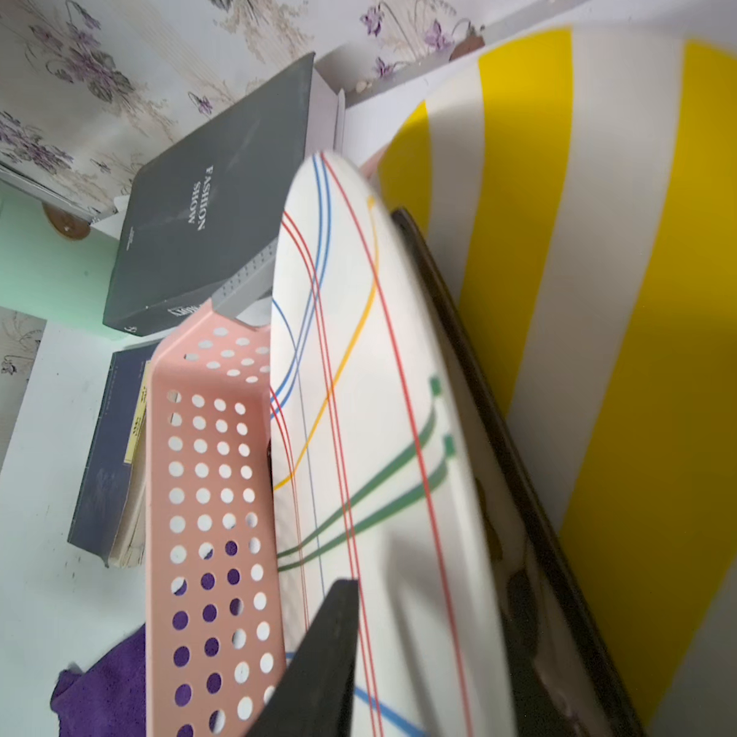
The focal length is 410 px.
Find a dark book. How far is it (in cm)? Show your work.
Location: (107, 515)
Opposite edges: (104, 561), (118, 352)
Span in the image = √((118 - 104)² + (561 - 352)²) = 209 px
True span ≈ 19.9 cm
Distance from the camera = focal length × true span / span in the image = 410 × 19.9 / 209 = 39.0 cm
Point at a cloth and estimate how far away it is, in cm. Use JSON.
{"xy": [99, 699], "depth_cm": 31.7}
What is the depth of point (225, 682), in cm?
21.4
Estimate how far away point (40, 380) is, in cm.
59.0
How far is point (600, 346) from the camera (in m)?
0.103
